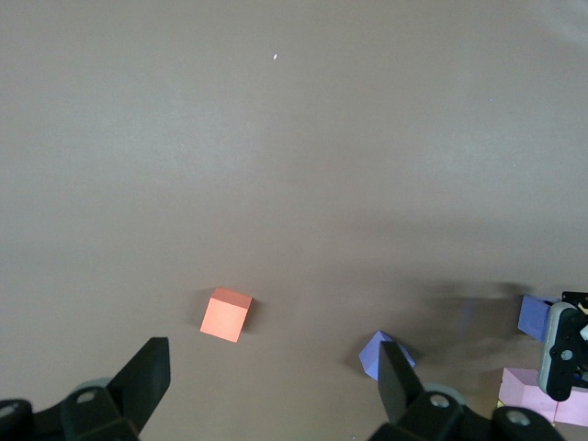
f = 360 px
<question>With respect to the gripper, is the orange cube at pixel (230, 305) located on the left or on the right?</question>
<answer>Left.</answer>
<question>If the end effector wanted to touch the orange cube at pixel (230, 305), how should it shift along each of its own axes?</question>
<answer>Left 9.6 cm, down 10.1 cm, forward 39.2 cm.</answer>
